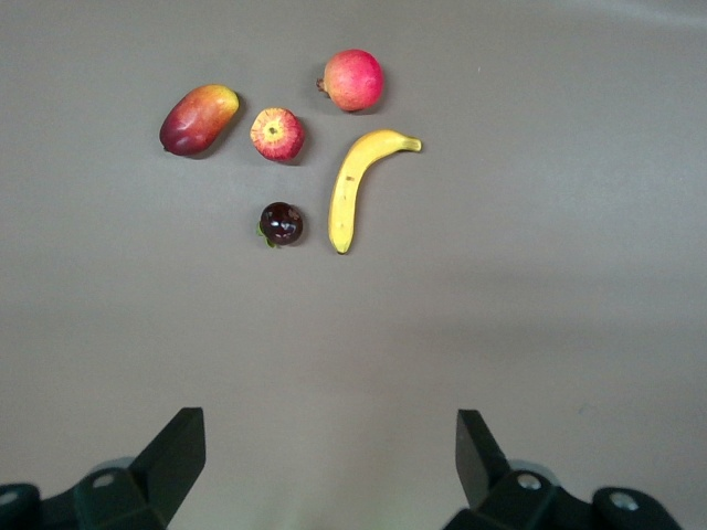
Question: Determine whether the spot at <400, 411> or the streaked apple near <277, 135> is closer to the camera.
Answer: the streaked apple near <277, 135>

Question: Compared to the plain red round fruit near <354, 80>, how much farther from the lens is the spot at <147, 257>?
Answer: 112mm

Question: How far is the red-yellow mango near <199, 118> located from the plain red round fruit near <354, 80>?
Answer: 212mm

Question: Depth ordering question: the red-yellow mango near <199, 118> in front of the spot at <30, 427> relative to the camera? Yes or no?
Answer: yes

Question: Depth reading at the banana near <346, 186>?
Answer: 588mm

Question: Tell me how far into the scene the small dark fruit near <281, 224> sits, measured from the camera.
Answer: 587mm

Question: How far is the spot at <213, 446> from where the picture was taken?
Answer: 686mm

